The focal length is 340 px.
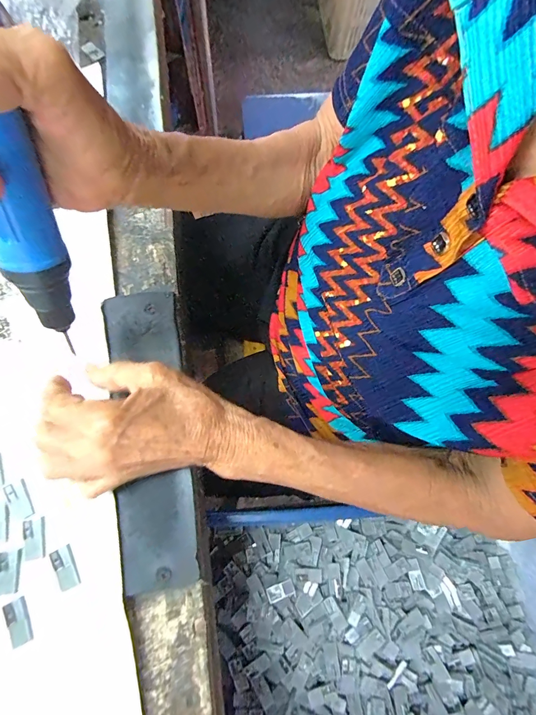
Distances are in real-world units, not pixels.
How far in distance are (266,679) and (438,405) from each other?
33.6 cm

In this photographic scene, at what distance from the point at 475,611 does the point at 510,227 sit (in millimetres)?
414

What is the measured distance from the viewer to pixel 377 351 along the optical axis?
0.793ft

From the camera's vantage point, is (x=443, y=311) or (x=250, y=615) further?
(x=250, y=615)

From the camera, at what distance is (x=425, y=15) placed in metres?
0.174

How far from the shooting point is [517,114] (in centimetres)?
13.4

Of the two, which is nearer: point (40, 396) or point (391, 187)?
point (391, 187)

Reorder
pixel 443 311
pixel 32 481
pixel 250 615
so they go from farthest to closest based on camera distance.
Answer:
pixel 250 615
pixel 32 481
pixel 443 311

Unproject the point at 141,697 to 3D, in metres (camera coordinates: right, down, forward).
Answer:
(-0.081, 0.216, 0.219)

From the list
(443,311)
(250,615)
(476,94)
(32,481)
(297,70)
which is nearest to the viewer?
(476,94)

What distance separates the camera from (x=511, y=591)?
0.386 metres

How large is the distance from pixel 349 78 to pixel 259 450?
0.834ft

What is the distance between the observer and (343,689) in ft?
1.095

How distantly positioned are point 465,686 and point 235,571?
0.258 m

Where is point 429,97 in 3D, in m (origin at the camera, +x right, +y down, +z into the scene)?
(0.091, -0.147, 0.195)

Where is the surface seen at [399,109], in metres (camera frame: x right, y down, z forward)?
(0.082, -0.154, 0.213)

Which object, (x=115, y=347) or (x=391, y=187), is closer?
(x=391, y=187)

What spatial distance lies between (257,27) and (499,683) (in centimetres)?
194.0

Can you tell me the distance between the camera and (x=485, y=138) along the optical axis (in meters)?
0.143

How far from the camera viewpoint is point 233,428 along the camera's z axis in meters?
0.212

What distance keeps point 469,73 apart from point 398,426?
187 millimetres

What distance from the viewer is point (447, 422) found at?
211mm

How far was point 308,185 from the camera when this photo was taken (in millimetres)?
286
